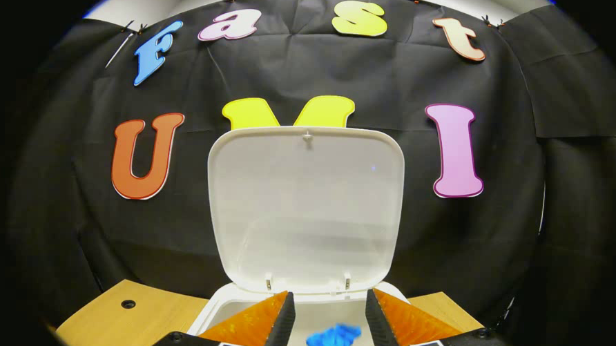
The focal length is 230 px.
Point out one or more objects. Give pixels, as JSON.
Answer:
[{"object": "blue crumpled paper", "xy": [333, 340]}]

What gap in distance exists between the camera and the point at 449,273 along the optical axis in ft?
1.571

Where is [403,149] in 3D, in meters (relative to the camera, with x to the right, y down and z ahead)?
(0.239, -0.073, 0.520)

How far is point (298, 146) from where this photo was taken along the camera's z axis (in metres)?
0.192

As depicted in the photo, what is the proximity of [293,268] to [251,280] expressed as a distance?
0.050m

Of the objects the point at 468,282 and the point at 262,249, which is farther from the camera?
the point at 468,282

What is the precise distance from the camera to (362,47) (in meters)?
0.563

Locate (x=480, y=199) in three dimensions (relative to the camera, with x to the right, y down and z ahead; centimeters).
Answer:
(48.7, 6.9, 48.5)

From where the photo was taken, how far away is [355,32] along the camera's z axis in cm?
56.7

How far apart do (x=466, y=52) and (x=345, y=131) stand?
2.497ft

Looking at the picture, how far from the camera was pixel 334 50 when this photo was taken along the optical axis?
0.564 metres

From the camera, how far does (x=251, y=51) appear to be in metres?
0.565

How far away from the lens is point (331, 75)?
557 millimetres

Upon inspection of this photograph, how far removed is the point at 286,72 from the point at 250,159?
47.7cm

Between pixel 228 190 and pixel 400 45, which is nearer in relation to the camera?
pixel 228 190

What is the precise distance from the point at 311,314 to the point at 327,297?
0.102ft

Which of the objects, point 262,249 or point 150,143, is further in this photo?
point 150,143

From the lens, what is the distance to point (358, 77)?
0.556 metres
